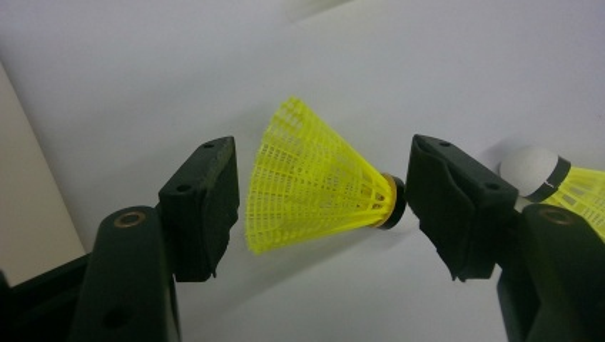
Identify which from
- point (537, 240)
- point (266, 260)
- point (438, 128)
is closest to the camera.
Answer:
point (537, 240)

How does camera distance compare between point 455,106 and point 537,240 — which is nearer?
point 537,240

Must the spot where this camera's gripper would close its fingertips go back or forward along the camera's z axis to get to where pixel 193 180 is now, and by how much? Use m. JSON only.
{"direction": "back", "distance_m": 0.028}

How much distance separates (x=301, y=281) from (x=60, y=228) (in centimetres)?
11.4

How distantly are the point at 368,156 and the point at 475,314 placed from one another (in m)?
0.101

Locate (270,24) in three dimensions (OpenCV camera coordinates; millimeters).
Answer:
(-18, -82, 173)

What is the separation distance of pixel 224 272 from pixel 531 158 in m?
0.163

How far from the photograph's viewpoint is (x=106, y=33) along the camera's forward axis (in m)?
0.161

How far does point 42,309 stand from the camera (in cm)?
6.3

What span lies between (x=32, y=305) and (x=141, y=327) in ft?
0.112

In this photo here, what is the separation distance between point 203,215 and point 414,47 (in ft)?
0.533

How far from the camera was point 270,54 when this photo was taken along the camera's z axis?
0.170 m

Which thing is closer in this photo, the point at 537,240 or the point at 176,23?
the point at 537,240

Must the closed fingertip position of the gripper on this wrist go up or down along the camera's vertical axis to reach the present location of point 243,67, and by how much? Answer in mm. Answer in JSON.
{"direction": "up", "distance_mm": 51}

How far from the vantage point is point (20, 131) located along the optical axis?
0.474ft

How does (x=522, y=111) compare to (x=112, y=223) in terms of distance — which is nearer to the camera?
(x=112, y=223)

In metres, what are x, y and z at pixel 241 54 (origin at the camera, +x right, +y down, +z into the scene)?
(-0.033, -0.063, 0.168)

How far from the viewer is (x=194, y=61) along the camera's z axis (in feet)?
0.540

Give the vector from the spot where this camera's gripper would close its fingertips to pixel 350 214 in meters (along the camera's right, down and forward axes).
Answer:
(0.015, 0.023, 0.022)

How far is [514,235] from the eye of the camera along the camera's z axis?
72 mm

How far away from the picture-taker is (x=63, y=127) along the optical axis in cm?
15.1

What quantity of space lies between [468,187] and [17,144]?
0.616 ft

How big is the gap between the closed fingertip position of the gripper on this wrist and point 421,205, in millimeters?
39

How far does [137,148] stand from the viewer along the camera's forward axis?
154 mm

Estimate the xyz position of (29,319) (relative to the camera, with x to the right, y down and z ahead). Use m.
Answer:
(-0.054, 0.030, 0.061)

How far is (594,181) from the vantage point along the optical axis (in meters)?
0.148

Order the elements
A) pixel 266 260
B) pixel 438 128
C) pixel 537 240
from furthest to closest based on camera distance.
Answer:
pixel 438 128 > pixel 266 260 > pixel 537 240
